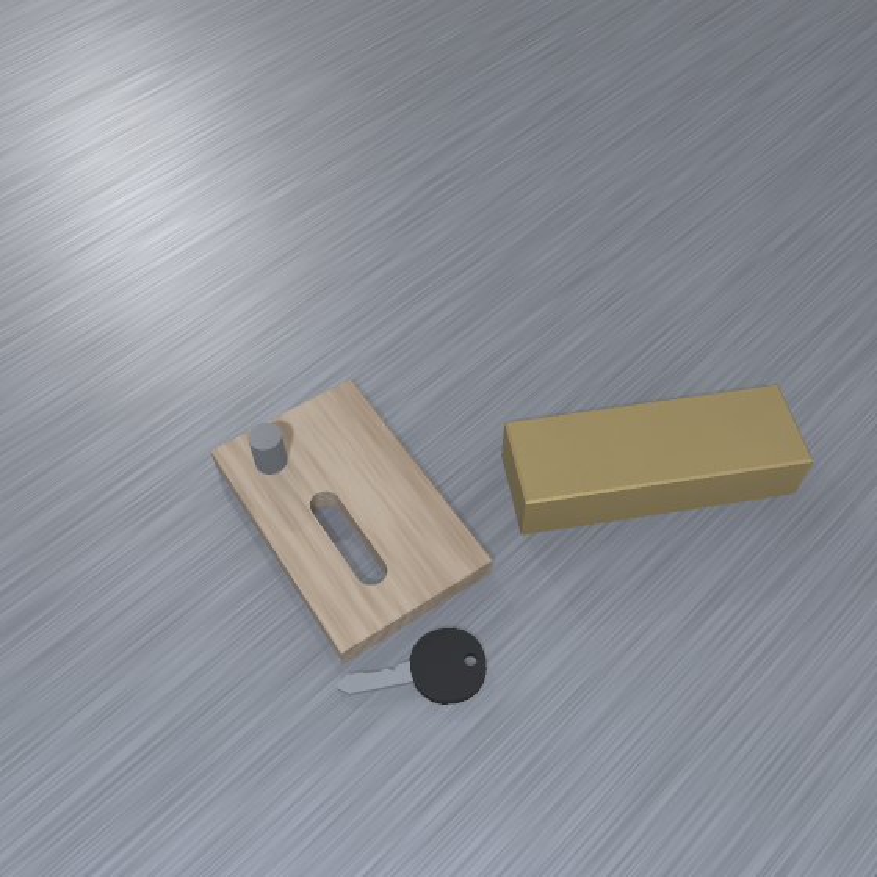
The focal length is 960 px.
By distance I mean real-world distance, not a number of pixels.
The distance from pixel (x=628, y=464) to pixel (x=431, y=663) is 0.087 meters.
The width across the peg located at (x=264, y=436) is 0.011 meters.
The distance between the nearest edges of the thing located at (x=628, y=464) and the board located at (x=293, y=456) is 0.015 meters.
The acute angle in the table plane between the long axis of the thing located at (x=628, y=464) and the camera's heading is 80 deg.
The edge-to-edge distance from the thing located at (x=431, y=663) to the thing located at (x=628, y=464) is 0.039 meters.
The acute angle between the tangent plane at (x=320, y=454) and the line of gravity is 90 deg.
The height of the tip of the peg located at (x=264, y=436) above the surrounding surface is 0.014 meters.
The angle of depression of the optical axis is 56 deg.
